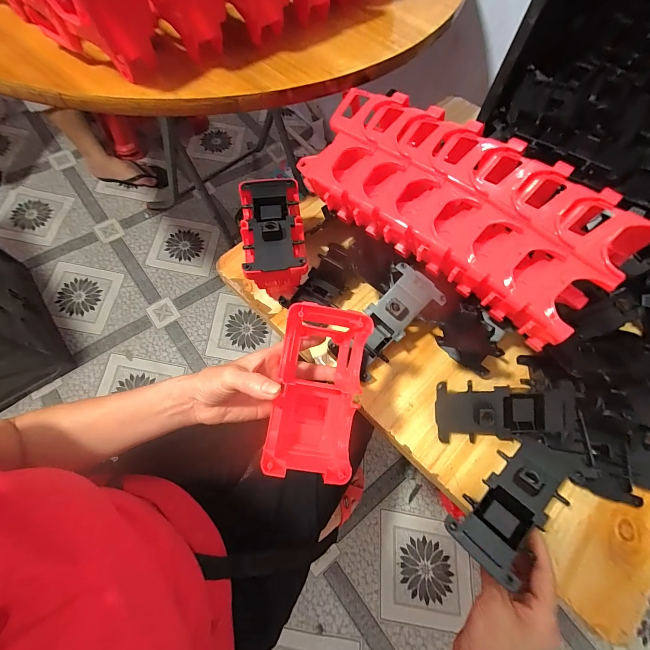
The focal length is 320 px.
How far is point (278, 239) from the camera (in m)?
0.396
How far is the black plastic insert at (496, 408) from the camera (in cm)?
36.7
